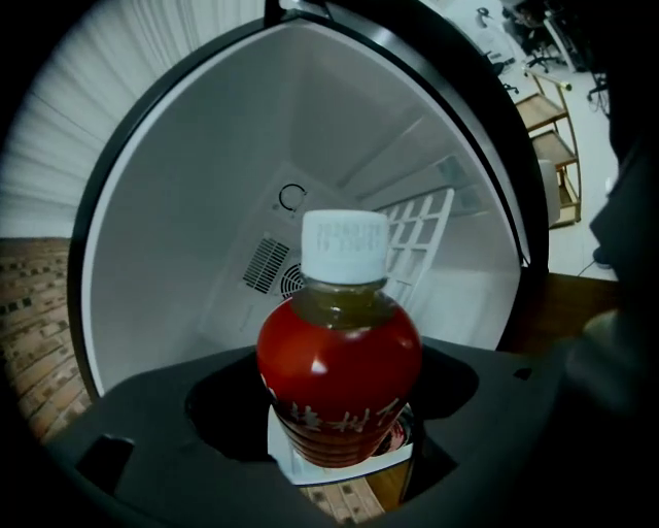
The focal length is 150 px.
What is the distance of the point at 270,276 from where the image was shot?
25.4 centimetres

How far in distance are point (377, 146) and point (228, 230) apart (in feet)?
0.81

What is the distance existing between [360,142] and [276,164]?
5.95 inches

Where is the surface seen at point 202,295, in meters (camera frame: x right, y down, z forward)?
(-0.223, 0.059, 0.217)

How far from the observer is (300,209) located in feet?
0.84

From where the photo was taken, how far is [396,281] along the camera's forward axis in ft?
0.52

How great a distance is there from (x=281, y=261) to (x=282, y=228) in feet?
0.18

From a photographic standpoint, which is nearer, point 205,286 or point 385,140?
point 385,140

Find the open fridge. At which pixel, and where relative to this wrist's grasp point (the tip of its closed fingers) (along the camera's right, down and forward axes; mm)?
(197,216), offset (-222, -124, 84)

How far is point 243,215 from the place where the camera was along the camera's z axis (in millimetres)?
230

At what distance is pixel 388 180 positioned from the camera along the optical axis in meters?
0.19

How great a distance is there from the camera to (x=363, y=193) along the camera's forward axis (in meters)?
0.24

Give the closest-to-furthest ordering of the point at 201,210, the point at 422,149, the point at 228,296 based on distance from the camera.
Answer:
the point at 422,149
the point at 201,210
the point at 228,296

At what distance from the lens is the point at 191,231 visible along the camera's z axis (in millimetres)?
193

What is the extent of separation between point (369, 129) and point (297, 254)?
208 millimetres

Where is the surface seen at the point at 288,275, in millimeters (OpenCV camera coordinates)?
(-76, 26, 262)

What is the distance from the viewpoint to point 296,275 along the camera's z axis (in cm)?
26.4

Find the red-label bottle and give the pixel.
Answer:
(340, 361)

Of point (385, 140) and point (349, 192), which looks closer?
point (385, 140)
